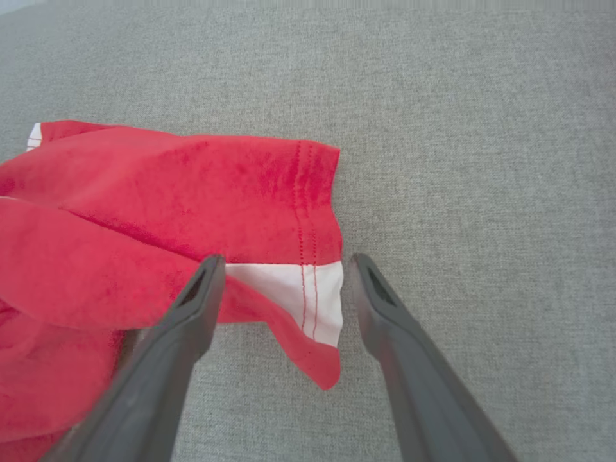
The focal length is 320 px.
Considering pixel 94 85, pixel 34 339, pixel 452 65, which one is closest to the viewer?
pixel 34 339

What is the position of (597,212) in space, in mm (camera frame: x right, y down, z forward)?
(126, -8, 136)

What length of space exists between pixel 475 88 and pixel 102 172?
18.5 centimetres

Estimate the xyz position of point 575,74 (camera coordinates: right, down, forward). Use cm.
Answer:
(13.6, -7.9, 15.8)

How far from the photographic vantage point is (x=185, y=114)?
0.186 m

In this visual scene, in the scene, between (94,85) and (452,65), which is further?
(94,85)

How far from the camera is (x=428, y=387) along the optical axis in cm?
6.5

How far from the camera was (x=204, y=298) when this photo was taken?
0.278ft

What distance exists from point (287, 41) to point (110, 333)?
19.1 centimetres

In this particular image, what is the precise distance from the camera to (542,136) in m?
0.150

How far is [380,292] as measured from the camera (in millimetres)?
91

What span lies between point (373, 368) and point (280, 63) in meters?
0.174

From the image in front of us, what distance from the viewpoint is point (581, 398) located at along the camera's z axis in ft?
0.398

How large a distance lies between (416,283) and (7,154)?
10.80 inches

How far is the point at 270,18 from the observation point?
0.674 ft

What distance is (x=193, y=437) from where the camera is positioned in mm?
141

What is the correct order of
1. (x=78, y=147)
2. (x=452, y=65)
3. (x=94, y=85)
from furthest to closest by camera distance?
1. (x=94, y=85)
2. (x=452, y=65)
3. (x=78, y=147)

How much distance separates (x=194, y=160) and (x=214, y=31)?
13.2cm

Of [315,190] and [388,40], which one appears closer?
[315,190]

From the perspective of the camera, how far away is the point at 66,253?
0.373 ft

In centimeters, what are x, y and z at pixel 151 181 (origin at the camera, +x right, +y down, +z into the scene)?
(-6.4, -2.0, 12.6)

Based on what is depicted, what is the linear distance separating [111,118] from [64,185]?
2.91 inches

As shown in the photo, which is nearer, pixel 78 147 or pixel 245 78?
pixel 78 147
